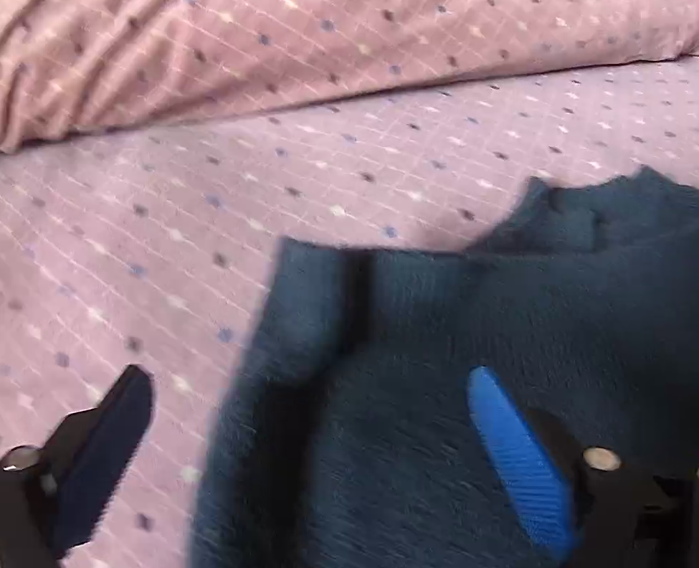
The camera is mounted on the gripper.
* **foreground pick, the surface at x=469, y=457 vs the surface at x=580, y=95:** surface at x=469, y=457
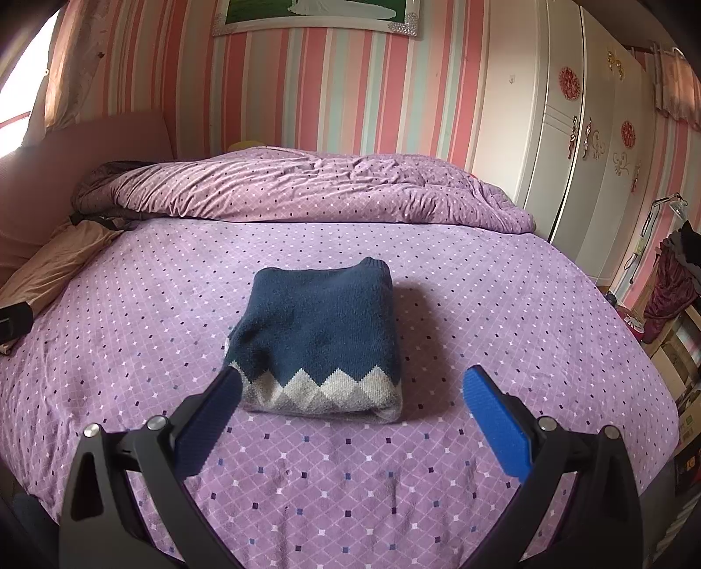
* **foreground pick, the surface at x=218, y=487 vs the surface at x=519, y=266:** surface at x=218, y=487
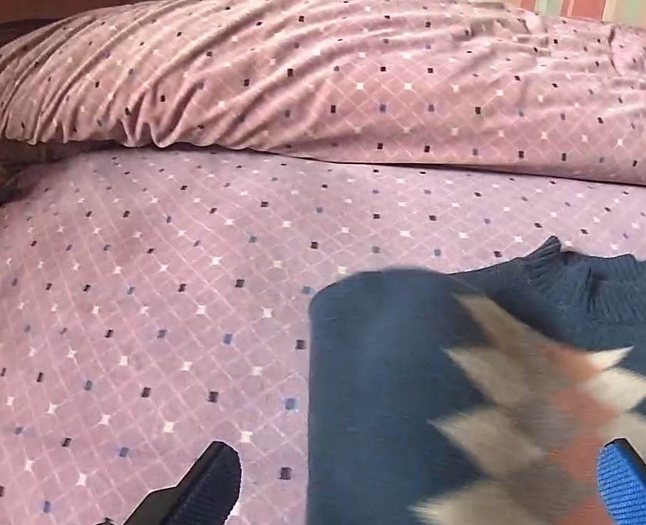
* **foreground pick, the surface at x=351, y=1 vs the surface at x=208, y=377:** surface at x=208, y=377
